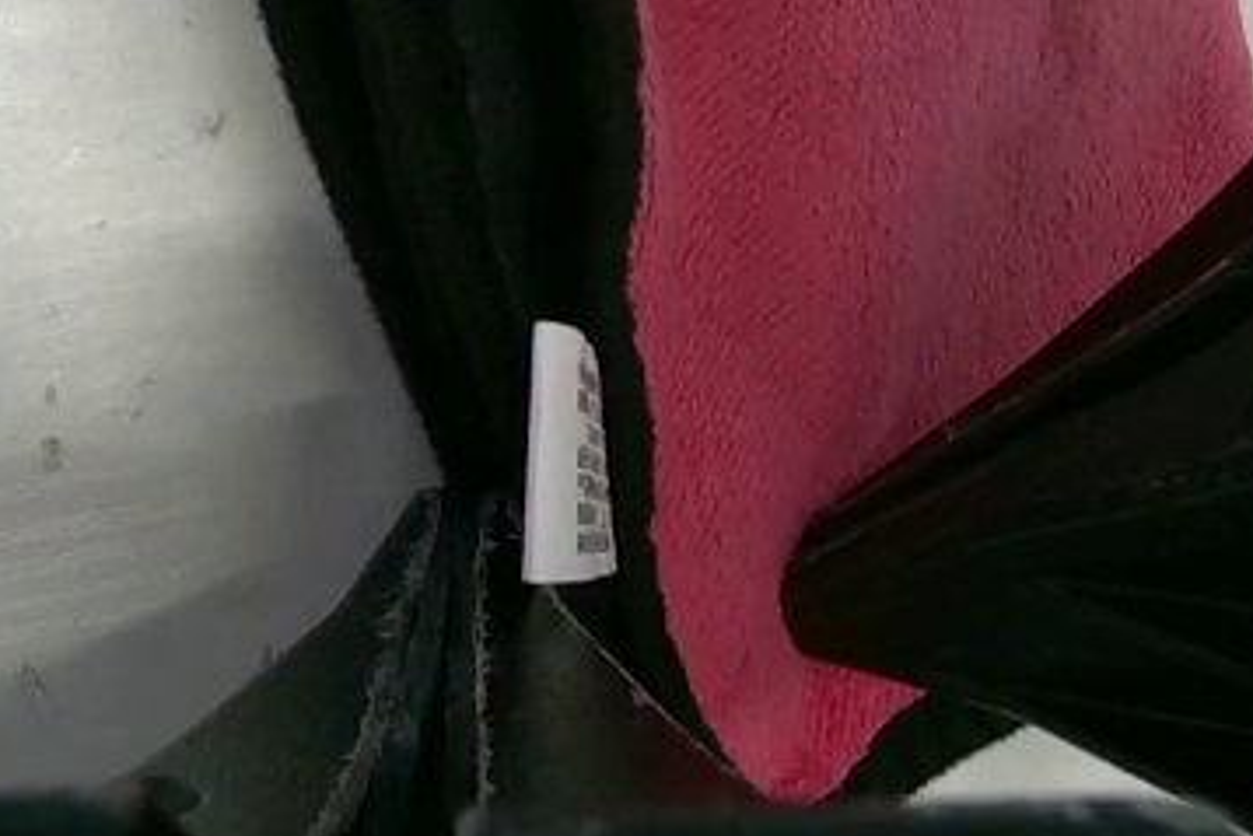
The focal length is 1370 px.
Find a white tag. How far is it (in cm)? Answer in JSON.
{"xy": [565, 501], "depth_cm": 13.0}
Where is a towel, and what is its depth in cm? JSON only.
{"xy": [768, 29], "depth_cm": 15.0}
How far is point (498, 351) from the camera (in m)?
0.142
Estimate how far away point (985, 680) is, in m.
0.155
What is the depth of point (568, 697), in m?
0.089
